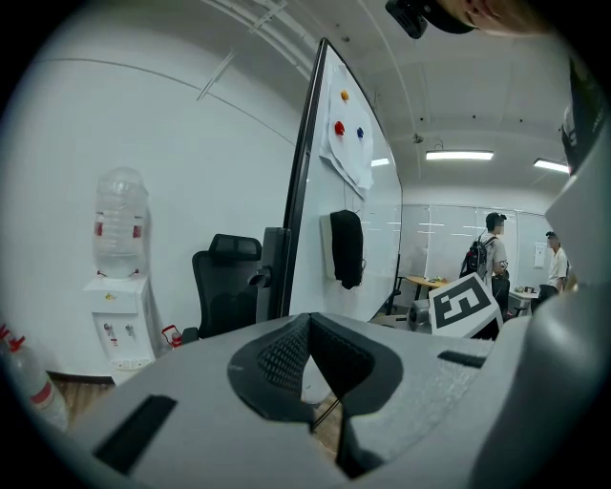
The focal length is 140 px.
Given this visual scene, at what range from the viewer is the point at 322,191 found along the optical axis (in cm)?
21.8

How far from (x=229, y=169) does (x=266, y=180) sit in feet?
1.113

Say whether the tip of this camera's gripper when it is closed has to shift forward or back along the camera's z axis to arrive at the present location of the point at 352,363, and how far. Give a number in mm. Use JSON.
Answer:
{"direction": "back", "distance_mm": 50}

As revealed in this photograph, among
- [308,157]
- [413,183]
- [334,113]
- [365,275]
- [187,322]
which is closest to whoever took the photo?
[308,157]

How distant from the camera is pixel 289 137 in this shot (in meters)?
1.295

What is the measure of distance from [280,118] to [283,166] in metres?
0.527

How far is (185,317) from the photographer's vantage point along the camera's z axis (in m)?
0.734

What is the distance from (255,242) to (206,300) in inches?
19.87

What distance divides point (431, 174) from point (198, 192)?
424.4cm

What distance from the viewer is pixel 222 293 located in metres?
0.815

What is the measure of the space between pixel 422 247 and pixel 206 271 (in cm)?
373.6

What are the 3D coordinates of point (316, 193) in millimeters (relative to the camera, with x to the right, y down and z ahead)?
(14, -75, 208)

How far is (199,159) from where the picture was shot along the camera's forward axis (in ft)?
2.410

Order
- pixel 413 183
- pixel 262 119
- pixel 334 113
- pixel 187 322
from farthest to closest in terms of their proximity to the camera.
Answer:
pixel 413 183, pixel 262 119, pixel 187 322, pixel 334 113

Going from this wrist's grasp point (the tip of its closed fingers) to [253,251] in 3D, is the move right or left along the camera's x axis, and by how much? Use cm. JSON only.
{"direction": "left", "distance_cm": 38.0}

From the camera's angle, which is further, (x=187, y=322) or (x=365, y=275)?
(x=187, y=322)

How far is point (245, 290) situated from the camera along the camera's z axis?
926 millimetres

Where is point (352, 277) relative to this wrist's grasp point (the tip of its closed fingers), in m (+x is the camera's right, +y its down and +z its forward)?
(0.066, 0.002, 0.114)

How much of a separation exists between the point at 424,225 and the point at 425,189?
899 mm

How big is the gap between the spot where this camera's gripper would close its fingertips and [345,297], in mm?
236

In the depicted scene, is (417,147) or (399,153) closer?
(417,147)

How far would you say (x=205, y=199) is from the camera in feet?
2.675

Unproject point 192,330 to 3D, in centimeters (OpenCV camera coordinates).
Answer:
(-57.4, 43.9, 54.5)

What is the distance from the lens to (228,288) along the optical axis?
2.764 ft

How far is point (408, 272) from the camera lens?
113.46 inches

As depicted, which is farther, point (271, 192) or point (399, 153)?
point (399, 153)

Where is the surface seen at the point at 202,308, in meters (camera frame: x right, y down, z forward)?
(-0.640, 0.404, 0.731)
